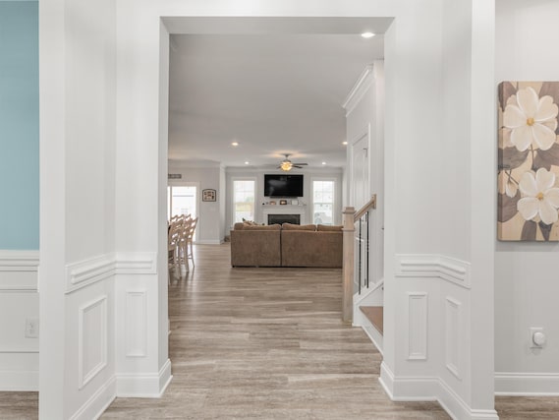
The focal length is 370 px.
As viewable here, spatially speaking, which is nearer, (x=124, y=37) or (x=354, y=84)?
(x=124, y=37)

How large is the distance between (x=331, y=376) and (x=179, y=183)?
10800 millimetres

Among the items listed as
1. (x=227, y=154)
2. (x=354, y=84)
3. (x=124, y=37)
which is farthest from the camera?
(x=227, y=154)

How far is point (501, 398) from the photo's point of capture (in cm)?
237

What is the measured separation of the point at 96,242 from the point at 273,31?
1.80 metres

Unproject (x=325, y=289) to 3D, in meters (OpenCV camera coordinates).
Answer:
(0.71, 1.23, 5.69)

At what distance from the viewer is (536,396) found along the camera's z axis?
94.5 inches

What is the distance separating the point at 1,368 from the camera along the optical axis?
2.44m

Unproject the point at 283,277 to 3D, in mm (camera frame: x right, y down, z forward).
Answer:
(70, 1224, 6658)

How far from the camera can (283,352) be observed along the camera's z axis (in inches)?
124

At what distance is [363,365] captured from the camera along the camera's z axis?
290 centimetres

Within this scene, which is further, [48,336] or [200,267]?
[200,267]

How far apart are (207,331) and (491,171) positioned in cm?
286

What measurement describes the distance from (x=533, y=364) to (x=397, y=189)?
146 centimetres

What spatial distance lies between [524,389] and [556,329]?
445mm

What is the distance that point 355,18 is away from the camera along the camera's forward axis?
7.84 feet

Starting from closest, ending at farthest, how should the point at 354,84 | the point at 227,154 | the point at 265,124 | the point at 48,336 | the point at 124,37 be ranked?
the point at 48,336 < the point at 124,37 < the point at 354,84 < the point at 265,124 < the point at 227,154

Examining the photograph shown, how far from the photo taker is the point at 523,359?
96.0 inches

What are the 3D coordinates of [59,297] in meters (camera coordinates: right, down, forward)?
(-1.07, 0.43, 1.79)

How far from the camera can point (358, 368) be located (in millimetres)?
2838

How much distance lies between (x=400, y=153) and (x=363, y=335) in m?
2.01

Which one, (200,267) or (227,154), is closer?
(200,267)

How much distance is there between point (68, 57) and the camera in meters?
1.81
